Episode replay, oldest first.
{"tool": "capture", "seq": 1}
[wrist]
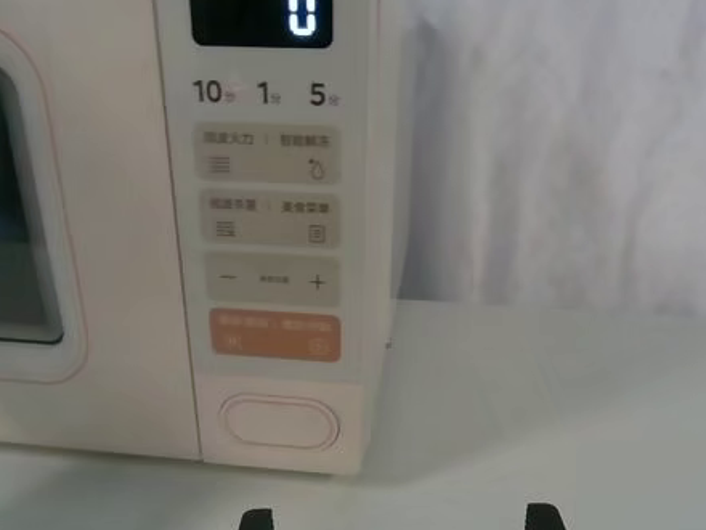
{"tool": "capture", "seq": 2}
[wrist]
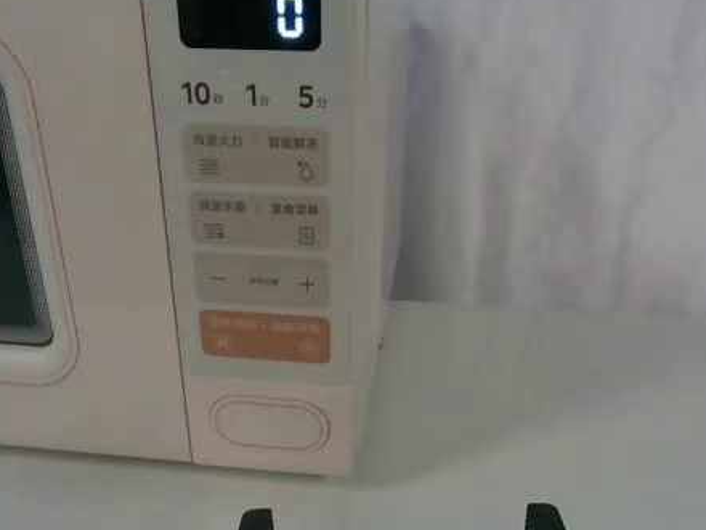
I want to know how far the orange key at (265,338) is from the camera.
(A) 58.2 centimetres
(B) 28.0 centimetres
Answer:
B
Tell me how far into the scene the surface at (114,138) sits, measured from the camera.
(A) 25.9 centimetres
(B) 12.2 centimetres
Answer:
A
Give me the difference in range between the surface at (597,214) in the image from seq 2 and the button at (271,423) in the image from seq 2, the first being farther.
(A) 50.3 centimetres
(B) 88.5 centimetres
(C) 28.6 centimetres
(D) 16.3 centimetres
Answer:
C
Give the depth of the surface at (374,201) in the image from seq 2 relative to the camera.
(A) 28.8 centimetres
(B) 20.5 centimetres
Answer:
A
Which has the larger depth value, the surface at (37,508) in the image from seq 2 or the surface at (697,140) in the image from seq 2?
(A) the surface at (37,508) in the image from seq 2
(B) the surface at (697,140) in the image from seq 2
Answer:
B
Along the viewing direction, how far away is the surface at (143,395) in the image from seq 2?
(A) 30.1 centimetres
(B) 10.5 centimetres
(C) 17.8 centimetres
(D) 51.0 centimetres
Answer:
A
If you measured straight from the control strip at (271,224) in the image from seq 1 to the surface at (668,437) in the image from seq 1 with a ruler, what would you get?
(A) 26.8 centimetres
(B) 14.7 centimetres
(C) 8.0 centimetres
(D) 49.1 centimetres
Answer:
A
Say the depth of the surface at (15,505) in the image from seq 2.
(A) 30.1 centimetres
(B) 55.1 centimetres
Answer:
A
